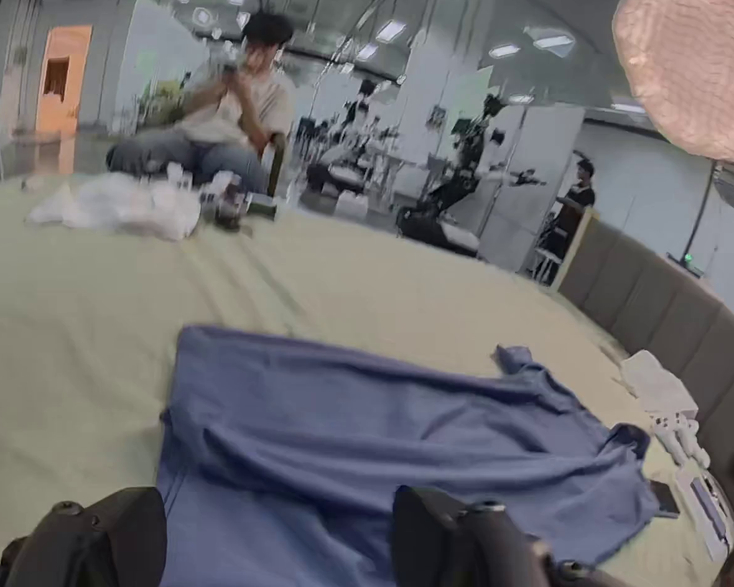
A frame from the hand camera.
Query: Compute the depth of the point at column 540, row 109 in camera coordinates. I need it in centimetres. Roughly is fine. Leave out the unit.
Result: 308
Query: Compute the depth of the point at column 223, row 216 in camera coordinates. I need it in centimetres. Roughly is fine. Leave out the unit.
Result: 72
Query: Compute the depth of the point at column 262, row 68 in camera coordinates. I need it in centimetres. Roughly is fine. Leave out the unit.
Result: 132
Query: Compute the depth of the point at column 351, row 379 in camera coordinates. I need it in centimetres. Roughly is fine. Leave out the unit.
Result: 37
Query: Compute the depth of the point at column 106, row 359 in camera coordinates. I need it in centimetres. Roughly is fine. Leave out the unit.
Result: 26
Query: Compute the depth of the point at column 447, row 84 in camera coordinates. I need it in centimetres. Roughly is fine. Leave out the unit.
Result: 552
